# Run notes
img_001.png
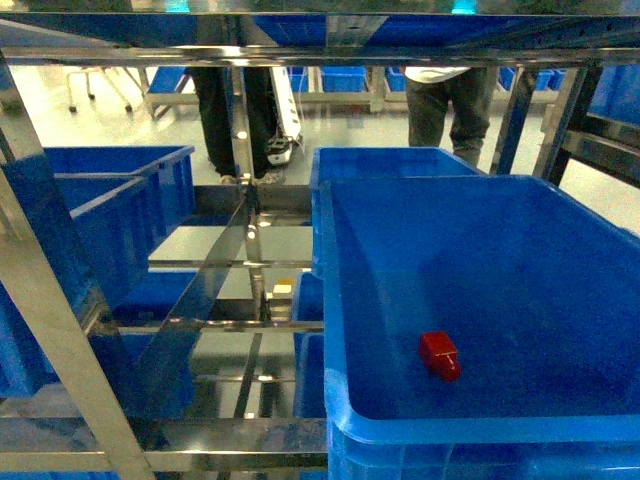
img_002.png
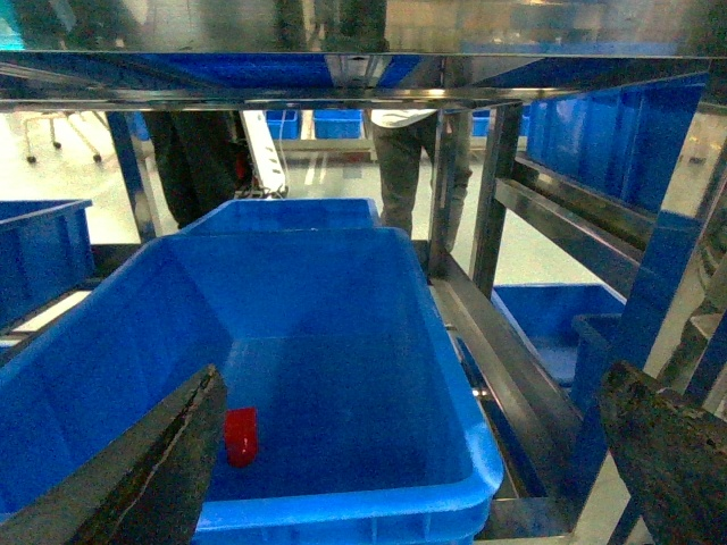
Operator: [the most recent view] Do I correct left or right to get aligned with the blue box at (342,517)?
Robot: Left!
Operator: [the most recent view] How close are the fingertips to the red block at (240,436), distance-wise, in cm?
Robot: Close to 38.8 cm.
